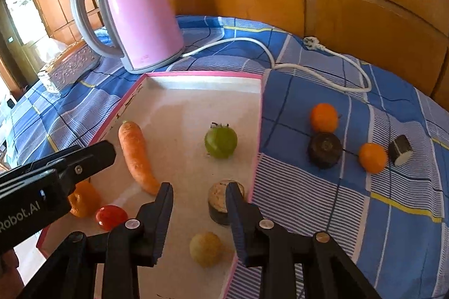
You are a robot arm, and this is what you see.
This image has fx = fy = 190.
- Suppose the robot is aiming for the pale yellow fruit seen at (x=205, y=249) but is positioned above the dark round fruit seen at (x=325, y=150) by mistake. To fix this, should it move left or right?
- Left.
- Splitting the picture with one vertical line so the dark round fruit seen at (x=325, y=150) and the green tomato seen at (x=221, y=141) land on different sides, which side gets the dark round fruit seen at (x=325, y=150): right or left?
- Right.
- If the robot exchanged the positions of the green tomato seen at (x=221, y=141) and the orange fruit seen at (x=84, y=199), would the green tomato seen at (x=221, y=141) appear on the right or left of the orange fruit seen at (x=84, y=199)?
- Left.
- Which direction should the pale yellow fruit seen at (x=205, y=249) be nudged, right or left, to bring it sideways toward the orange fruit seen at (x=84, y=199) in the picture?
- Left.
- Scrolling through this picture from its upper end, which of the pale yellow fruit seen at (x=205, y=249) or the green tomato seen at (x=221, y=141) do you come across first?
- The green tomato.
